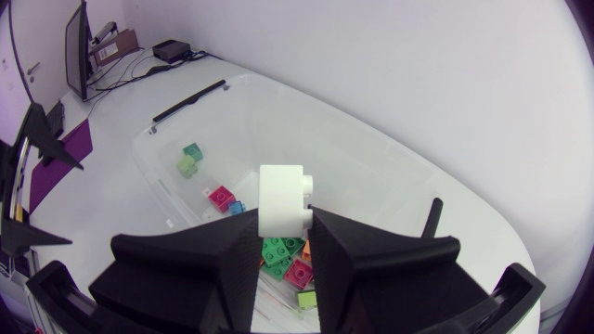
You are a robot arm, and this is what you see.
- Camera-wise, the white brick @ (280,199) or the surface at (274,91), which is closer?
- Looks like the white brick @ (280,199).
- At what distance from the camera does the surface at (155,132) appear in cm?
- The camera is 20.2 cm from the surface at (155,132).
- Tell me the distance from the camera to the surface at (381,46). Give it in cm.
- 37.3 cm or so.
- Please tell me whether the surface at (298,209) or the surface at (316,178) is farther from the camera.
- Farther: the surface at (316,178)
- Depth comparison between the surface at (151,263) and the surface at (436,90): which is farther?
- The surface at (436,90) is the farther one.
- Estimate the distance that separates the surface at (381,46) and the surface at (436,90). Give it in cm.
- The distance is about 14.8 cm.
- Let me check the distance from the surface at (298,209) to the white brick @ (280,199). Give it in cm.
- About 0.9 cm, straight-line.
